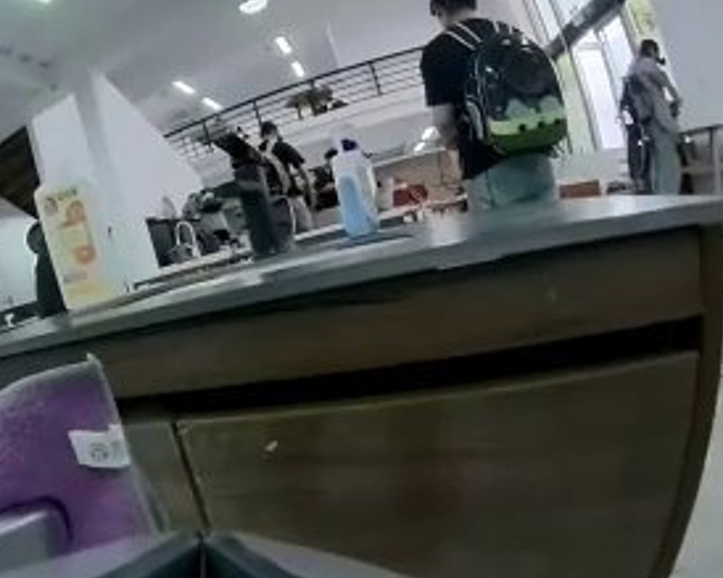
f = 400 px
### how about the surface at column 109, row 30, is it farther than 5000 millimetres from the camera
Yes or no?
No.

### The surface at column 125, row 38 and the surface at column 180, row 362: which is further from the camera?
The surface at column 125, row 38.

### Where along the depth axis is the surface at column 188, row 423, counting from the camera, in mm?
268 millimetres.

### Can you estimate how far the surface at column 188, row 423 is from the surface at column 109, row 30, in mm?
3683 millimetres.

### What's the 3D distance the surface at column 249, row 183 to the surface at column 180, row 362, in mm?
431 millimetres.

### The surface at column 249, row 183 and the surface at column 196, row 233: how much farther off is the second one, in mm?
2498 millimetres.

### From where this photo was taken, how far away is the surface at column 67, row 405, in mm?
115 millimetres.

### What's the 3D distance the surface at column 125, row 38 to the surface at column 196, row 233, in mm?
1749 millimetres.

